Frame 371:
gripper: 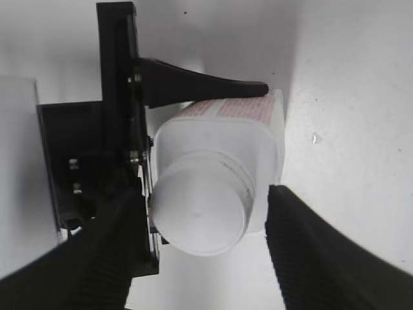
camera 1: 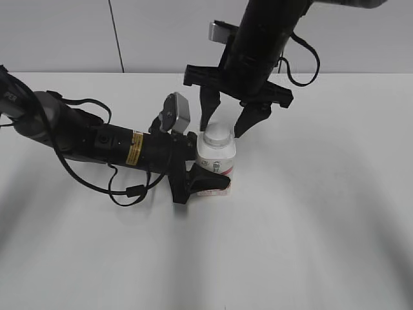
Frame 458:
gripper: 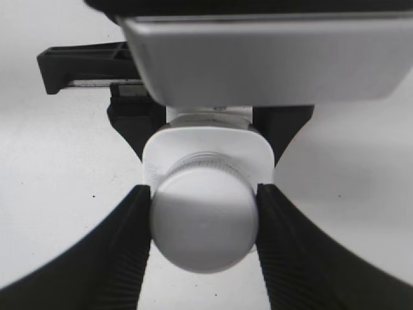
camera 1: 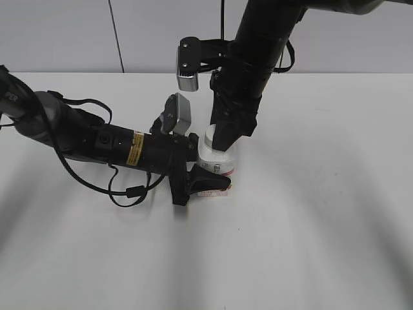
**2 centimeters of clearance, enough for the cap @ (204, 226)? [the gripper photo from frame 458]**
no

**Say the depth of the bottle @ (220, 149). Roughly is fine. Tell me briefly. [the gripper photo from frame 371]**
12 centimeters from the camera.

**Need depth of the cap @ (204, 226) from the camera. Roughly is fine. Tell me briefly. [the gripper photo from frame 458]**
Somewhere near 10 centimeters.

